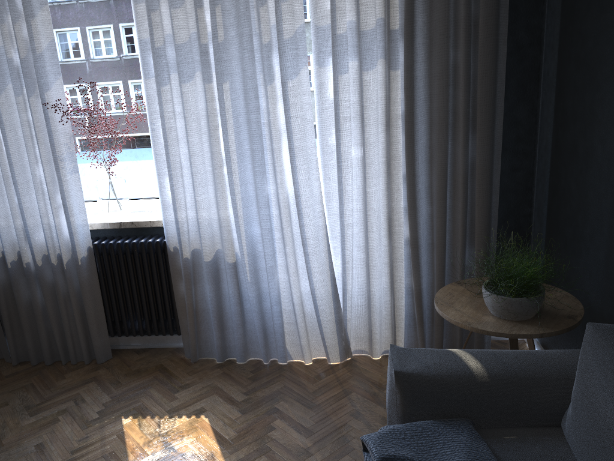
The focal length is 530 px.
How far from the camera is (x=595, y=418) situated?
1.43 meters

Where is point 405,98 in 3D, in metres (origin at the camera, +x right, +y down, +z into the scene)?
(0.49, -0.69, 2.64)

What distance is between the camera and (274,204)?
2852 mm

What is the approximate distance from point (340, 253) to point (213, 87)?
3.60 ft

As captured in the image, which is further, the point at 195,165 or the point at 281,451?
the point at 195,165

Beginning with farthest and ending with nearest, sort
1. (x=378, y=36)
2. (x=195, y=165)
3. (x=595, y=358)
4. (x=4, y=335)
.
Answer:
(x=4, y=335)
(x=195, y=165)
(x=378, y=36)
(x=595, y=358)

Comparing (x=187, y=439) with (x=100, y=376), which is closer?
(x=187, y=439)

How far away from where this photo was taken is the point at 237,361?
3.12 m

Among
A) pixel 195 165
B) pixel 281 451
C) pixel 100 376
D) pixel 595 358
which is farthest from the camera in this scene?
pixel 100 376

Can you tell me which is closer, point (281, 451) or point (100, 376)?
point (281, 451)

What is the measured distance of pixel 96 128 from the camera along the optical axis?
10.0 feet

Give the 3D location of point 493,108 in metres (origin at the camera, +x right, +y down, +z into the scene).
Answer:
(0.93, -0.64, 2.64)

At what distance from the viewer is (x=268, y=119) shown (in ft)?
8.85

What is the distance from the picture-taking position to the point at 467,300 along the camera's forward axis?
7.56 feet

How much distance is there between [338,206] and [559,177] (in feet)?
3.61

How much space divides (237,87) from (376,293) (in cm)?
133

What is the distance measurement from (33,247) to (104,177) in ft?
1.95

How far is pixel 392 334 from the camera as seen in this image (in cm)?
305

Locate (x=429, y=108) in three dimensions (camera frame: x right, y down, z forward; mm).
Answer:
(620, -657, 2688)

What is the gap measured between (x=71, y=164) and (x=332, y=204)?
144cm

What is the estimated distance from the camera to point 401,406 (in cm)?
185

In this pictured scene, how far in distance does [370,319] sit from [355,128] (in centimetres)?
107

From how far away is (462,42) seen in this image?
2.53 metres
